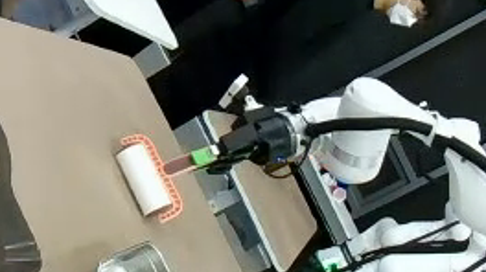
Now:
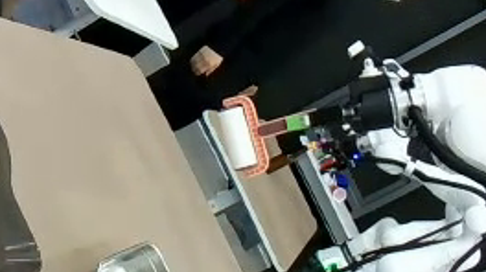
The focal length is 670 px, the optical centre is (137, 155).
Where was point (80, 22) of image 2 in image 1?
[79, 22]
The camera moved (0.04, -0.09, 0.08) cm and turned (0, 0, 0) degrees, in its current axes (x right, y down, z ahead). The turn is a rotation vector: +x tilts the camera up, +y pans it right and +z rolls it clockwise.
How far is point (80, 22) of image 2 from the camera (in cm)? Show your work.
In image 1: (79, 22)
Lens distortion: small
Corrected for the turn = (79, 22) rotated by (0, 0, 0) degrees = (79, 22)
Shift in x = 79 - 80 = -1 px, too small to triangulate
Estimated depth ~ 141.2 cm
